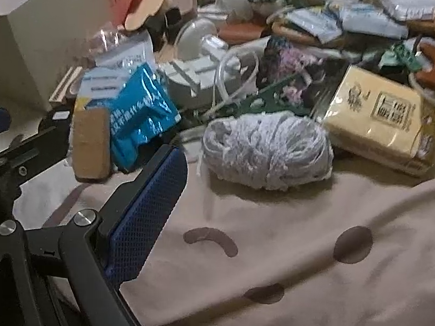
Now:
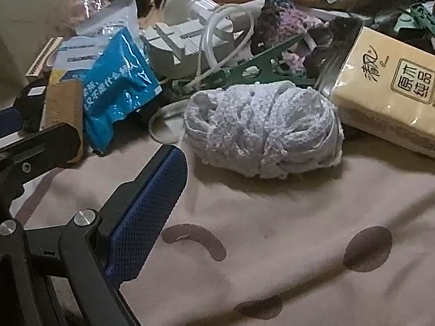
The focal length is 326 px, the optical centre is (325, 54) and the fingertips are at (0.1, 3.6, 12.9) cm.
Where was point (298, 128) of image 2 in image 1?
[296, 148]
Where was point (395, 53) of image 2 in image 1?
[376, 88]
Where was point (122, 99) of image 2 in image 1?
[146, 125]
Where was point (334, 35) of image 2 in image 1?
[326, 72]
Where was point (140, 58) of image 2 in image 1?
[160, 90]
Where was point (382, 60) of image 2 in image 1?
[364, 94]
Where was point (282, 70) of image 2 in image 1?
[283, 102]
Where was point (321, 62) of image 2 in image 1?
[315, 95]
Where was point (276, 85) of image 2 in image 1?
[279, 115]
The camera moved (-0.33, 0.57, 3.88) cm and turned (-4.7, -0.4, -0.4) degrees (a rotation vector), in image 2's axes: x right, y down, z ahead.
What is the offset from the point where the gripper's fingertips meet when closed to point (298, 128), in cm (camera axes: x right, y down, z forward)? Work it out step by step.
Same point in image 1: (296, 148)
Lens distortion: small
Without the rotation = (296, 148) rotated by (4.7, 0.4, 0.4) degrees = (298, 119)
Shift in y = 119 - 128 = -9 px, too small to triangulate
Depth: about 14.0 cm
Right of the camera = (x - centre x) * depth / focal length = (298 - 325) * 14.0 / 326 = -1.2 cm
Down from the camera = (y - centre y) * depth / focal length = (128 - 54) * 14.0 / 326 = 3.2 cm
Offset = (right, down, depth) - fingertips = (-1.2, 3.2, 14.0) - (0.1, 3.6, 12.9) = (-1.3, -0.4, 1.1) cm
Between the fingers? maybe
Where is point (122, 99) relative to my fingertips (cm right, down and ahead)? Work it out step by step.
Same point in image 1: (146, 125)
Lens distortion: too large to triangulate
Depth: about 17.4 cm
Right of the camera: about -12.7 cm
Down from the camera: about 2.8 cm
Offset = (right, down, depth) - fingertips = (-12.7, 2.8, 17.4) - (0.1, 3.6, 12.9) = (-12.8, -0.8, 4.5) cm
Between the fingers? no
